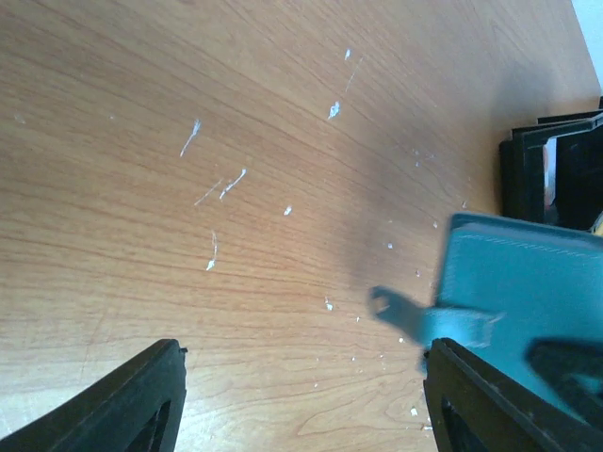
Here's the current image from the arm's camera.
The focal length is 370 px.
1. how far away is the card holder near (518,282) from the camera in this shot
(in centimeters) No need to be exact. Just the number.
17
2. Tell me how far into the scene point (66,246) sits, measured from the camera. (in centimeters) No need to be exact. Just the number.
14
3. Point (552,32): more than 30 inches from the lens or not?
no
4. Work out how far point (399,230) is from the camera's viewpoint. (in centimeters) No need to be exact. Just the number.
28
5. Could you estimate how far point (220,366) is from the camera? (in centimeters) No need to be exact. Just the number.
18
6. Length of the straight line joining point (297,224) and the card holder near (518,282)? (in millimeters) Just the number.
115
